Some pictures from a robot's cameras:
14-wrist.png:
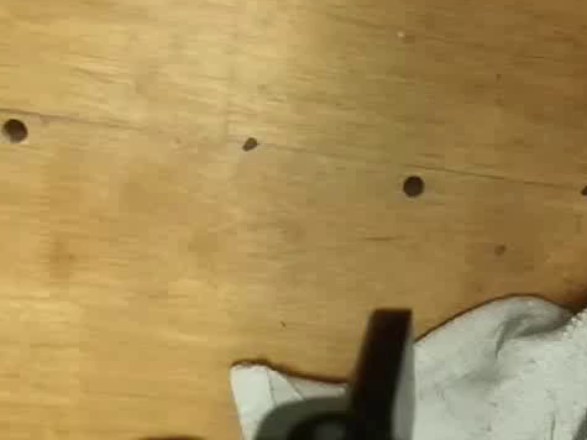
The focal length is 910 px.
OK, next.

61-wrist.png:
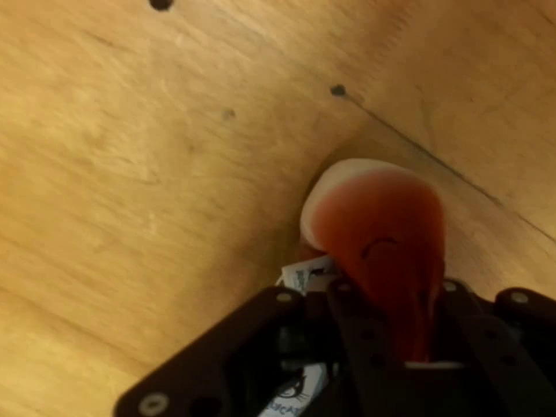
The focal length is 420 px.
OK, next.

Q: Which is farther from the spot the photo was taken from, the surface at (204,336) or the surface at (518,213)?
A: surface at (518,213)
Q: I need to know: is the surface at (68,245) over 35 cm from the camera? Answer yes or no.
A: No.
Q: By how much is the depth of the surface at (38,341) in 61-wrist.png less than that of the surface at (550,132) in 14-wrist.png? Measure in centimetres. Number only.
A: 19.4
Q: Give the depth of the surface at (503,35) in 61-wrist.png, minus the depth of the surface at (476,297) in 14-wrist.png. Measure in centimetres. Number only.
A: -22.1
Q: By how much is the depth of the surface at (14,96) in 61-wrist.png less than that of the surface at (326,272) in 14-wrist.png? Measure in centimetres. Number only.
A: 23.7
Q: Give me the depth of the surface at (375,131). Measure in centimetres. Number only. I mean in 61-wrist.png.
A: 18.6
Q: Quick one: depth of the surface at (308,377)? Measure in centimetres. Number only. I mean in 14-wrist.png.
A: 42.0
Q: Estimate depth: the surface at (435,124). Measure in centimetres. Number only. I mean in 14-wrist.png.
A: 38.3
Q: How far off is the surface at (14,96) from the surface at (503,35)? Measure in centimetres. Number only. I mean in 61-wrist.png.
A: 20.4
